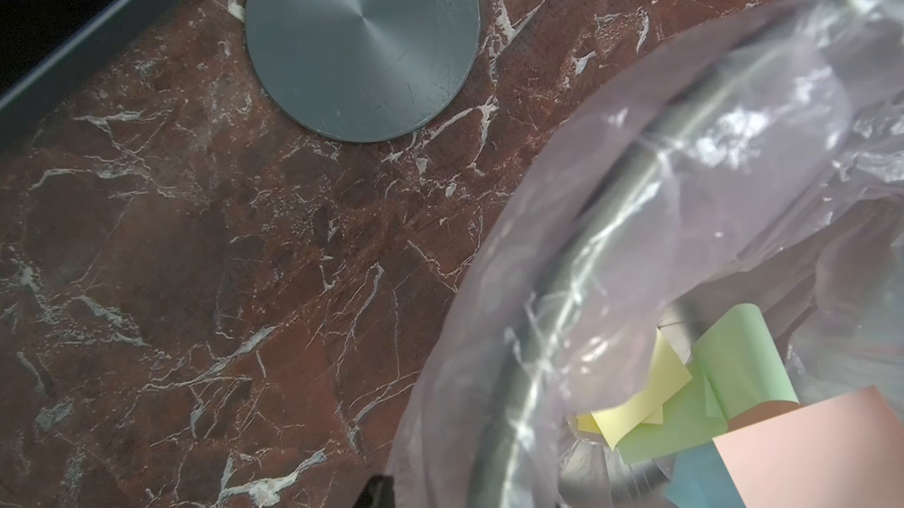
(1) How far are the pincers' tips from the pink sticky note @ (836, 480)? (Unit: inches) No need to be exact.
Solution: 8 inches
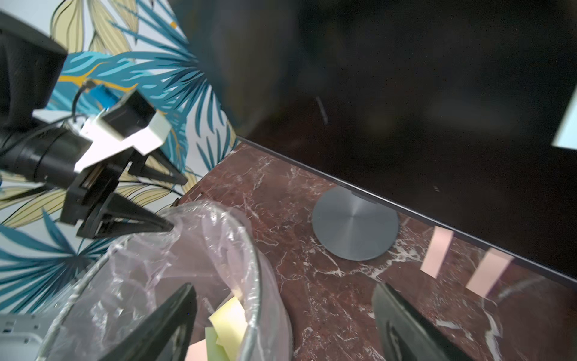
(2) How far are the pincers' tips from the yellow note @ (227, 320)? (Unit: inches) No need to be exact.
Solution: 13 inches
